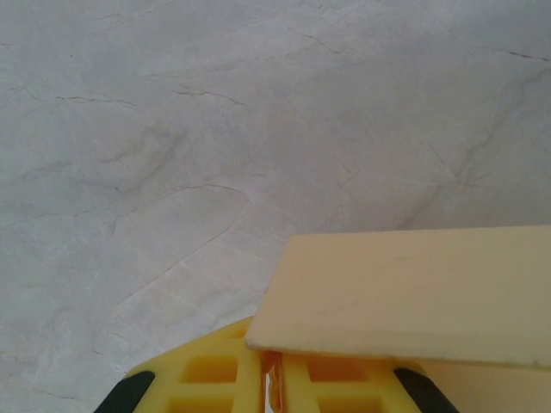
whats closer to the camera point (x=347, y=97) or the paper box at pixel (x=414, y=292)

The paper box at pixel (x=414, y=292)

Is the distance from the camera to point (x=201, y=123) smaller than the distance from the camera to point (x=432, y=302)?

No

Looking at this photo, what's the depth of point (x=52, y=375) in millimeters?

247 millimeters

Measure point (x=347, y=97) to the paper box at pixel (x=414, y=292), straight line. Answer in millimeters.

145 millimeters

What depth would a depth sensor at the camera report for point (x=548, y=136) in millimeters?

162 millimeters

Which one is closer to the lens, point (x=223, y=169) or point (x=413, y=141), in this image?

Point (x=413, y=141)

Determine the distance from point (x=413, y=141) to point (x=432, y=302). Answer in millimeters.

133 millimeters

